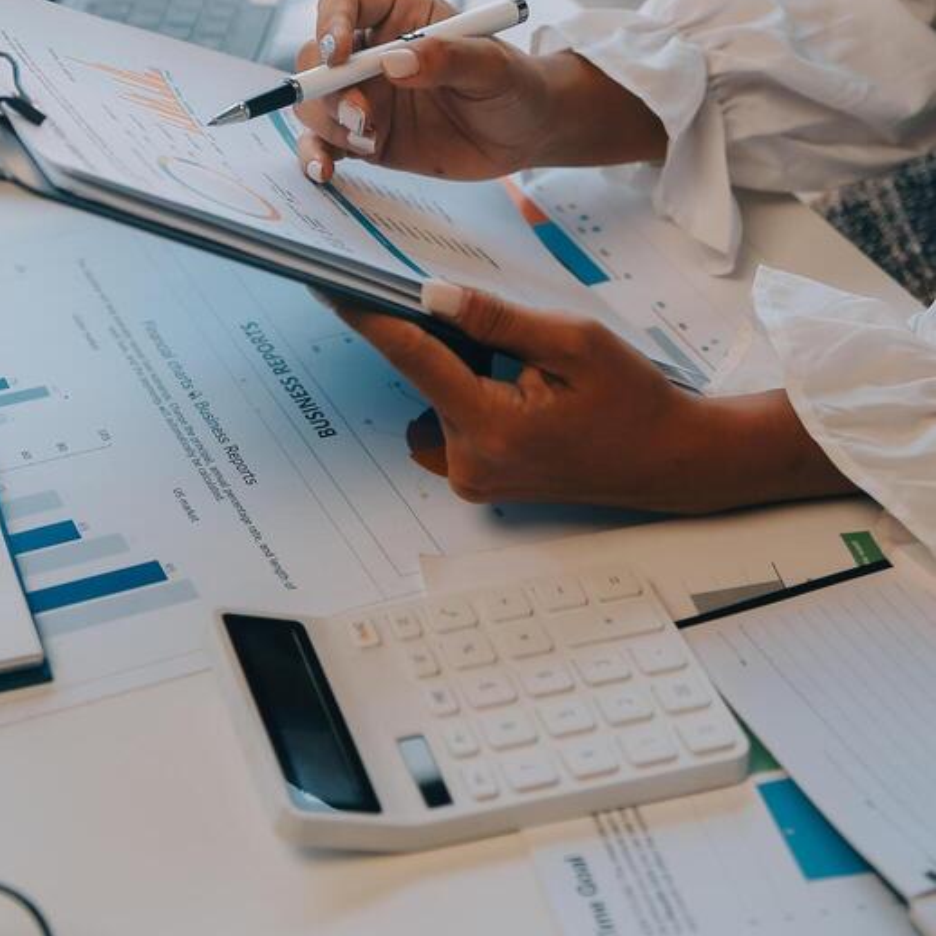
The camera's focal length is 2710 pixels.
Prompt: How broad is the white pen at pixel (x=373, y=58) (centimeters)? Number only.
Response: 1.0

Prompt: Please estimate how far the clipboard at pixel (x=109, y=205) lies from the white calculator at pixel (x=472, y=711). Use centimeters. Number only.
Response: 19.9

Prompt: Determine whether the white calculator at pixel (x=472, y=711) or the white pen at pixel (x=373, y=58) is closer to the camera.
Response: white calculator

